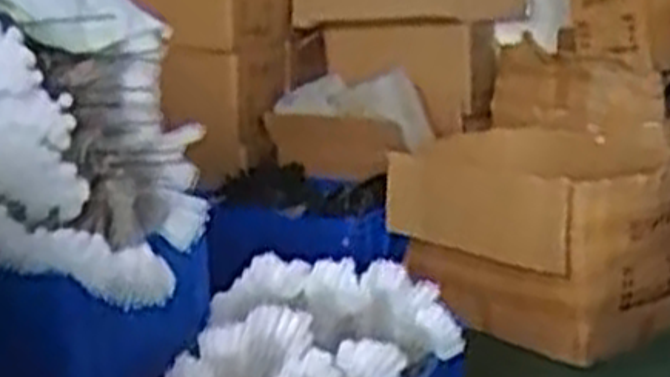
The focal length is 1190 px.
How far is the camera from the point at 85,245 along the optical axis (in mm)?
1732

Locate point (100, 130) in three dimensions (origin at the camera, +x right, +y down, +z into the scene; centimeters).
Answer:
(-36.3, -9.2, 188.8)

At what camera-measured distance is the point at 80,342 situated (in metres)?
1.76

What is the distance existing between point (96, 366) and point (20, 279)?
16.7 centimetres

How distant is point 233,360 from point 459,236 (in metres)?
0.90

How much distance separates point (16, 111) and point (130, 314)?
0.34 m

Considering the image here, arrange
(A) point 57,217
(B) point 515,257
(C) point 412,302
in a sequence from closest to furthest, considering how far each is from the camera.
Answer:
(A) point 57,217 → (C) point 412,302 → (B) point 515,257

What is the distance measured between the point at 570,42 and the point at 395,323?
3.756 ft

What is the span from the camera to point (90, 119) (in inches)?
74.58

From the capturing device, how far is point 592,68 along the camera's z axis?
2.78 m

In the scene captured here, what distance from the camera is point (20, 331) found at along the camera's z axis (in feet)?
5.71

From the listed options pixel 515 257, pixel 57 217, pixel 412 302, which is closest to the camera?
pixel 57 217

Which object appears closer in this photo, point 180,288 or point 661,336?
point 180,288

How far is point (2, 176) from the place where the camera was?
5.795 ft

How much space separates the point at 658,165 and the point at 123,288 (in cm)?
131.6

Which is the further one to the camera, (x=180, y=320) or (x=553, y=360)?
(x=553, y=360)

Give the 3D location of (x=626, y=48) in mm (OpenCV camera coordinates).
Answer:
(683, -328, 2750)

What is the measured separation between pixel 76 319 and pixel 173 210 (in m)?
0.24

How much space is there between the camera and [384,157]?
9.267 ft

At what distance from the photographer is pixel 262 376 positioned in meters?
1.86

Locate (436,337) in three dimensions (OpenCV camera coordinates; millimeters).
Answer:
(170, 250, 1998)

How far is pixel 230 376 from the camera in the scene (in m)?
1.89

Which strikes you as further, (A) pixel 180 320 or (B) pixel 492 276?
(B) pixel 492 276
